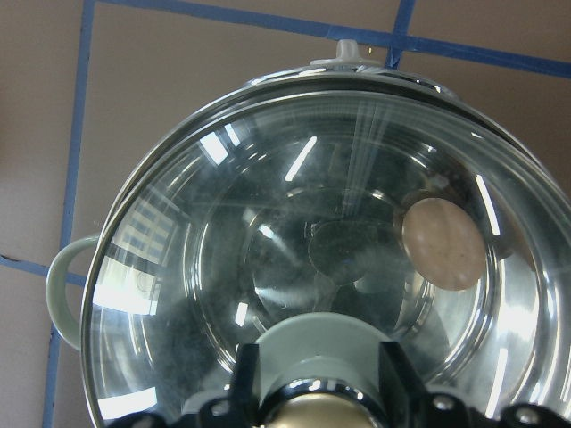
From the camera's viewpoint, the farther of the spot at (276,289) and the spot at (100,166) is the spot at (100,166).
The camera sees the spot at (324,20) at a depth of 0.299 m.
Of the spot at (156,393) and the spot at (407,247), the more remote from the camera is the spot at (407,247).
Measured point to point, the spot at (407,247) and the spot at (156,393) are 0.168 m apart.
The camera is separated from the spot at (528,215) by 0.185 m.
